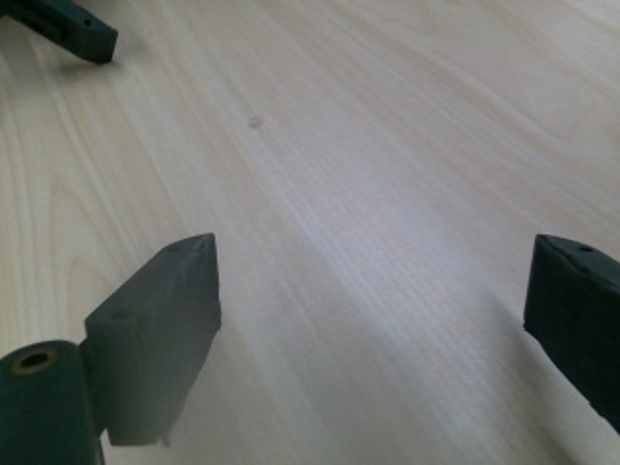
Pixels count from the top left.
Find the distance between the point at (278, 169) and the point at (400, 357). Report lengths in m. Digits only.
0.080
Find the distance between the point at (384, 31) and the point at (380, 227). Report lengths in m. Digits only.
0.103
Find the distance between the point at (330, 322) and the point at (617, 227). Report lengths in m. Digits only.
0.090
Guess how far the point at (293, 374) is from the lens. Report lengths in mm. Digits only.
117
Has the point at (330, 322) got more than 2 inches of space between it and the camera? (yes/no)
yes
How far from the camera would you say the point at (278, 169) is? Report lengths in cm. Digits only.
15.6
